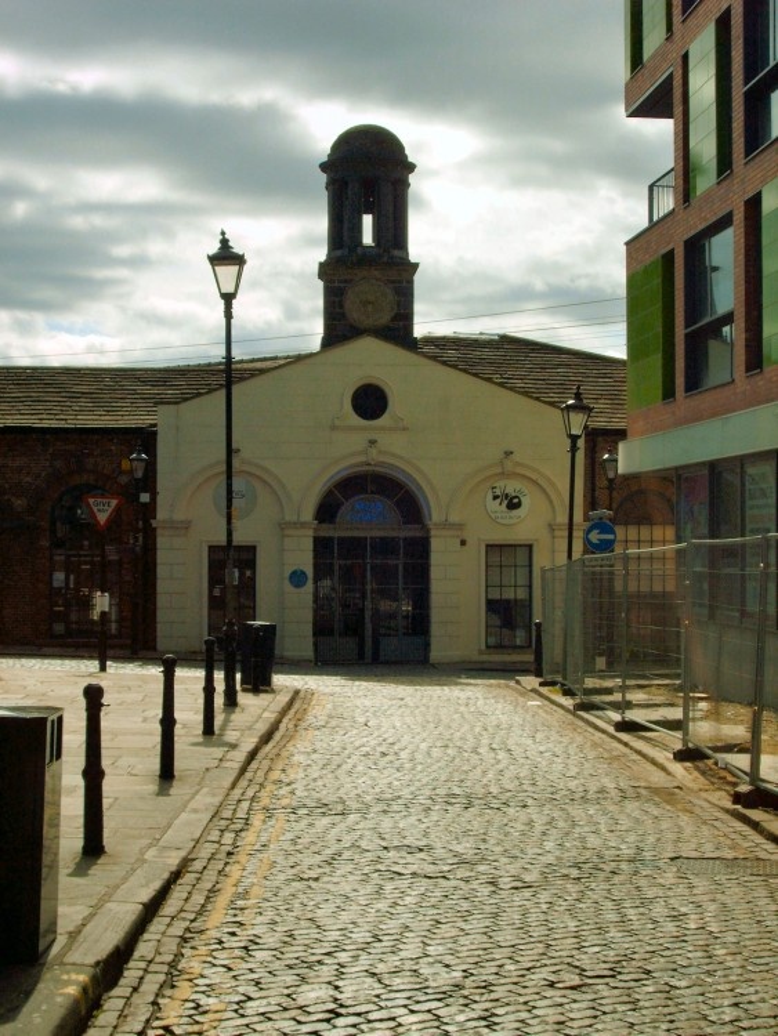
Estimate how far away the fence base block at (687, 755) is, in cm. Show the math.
Edge pixels: (672, 759), (706, 754)
Actual size ≈ 31.3 cm
Size in pixels = √((706 − 672)² + (759 − 754)²) = 34 px
Focal length ≈ 1430 px
Distance from the camera = focal length × actual size ÷ size in pixels = 1430 × 31.3 ÷ 34 = 1316.4 cm
